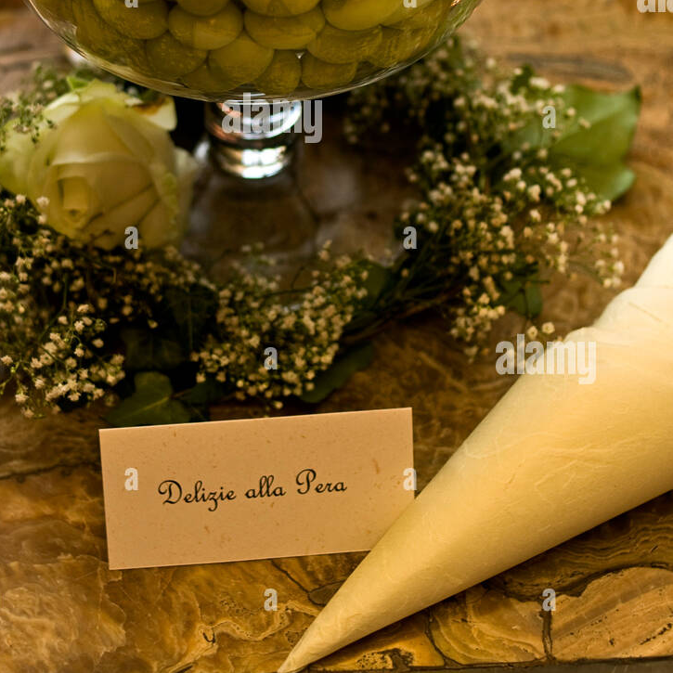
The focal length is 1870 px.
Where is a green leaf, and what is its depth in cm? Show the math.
Position in the image: (600, 140)
Edge pixels: (597, 197), (601, 91)
Span in the image = sqrt((601 - 597)**2 + (197 - 91)**2) = 106 px
Actual span ~ 4.0 cm
Distance from the camera = focal length * actual span / span in the image = 1870 * 4.0 / 106 = 70.6 cm
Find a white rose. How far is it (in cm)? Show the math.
Position in the image: (102, 168)
Edge pixels: (6, 142), (189, 191)
Span in the image = sqrt((189 - 6)**2 + (191 - 142)**2) = 189 px
Actual span ~ 6.5 cm
Distance from the camera = focal length * actual span / span in the image = 1870 * 6.5 / 189 = 64.3 cm
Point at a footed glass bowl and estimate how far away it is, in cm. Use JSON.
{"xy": [250, 36], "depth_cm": 53.7}
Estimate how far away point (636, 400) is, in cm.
58.3
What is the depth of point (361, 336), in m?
0.658
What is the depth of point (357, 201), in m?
0.714
